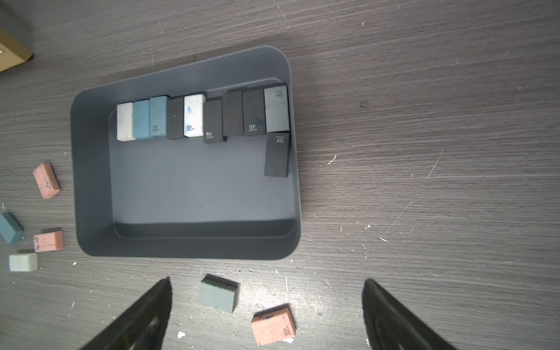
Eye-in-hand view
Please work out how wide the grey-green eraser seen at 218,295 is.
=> ~2.8 centimeters.
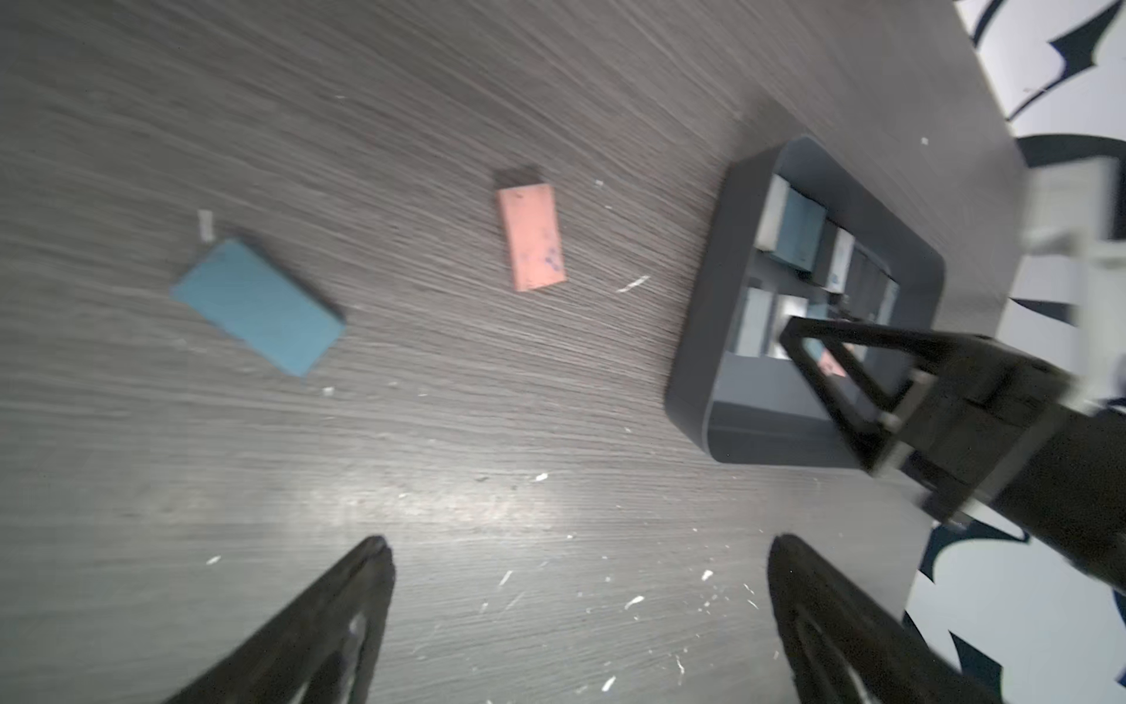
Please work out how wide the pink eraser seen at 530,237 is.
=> ~2.5 centimeters.
